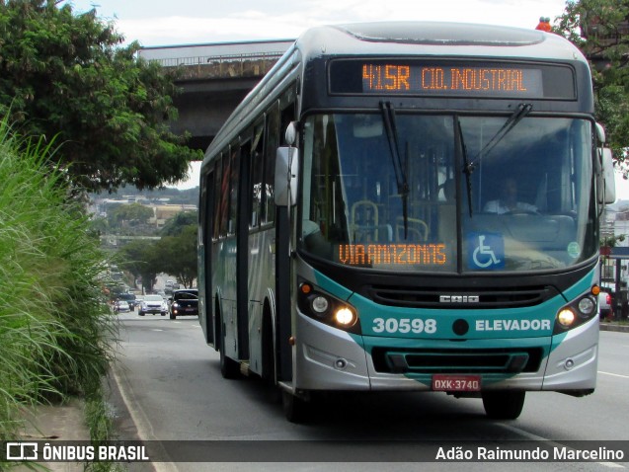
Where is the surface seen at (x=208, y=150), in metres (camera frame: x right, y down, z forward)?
(-1.66, -1.35, 18.19)

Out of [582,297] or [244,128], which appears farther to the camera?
[244,128]

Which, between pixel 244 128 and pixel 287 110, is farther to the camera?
pixel 244 128

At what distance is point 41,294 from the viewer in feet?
29.4

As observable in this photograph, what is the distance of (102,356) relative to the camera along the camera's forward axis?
37.7 feet

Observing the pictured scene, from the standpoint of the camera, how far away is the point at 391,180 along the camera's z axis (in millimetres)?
9273

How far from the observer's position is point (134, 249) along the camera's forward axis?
14.1 metres

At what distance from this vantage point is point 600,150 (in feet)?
31.5

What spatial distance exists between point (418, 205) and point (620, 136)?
27.7 metres

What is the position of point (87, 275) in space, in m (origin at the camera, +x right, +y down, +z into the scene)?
(-2.28, 0.40, 11.58)

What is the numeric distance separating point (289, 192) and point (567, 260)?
230 cm

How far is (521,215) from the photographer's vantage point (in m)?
9.32

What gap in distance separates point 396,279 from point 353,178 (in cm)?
90

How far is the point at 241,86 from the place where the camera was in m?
38.1

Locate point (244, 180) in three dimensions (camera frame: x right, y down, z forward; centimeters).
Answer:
(-81, -64, 1332)

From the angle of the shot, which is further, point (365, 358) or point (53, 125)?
point (53, 125)

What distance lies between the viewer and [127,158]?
2858 centimetres

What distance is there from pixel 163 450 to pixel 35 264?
1.88 metres

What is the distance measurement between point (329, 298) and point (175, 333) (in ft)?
77.3

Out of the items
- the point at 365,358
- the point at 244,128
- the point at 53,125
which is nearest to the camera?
the point at 365,358

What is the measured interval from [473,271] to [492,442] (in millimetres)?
1545

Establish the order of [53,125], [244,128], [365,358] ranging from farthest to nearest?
[53,125]
[244,128]
[365,358]

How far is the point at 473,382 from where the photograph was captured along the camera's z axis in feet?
29.9
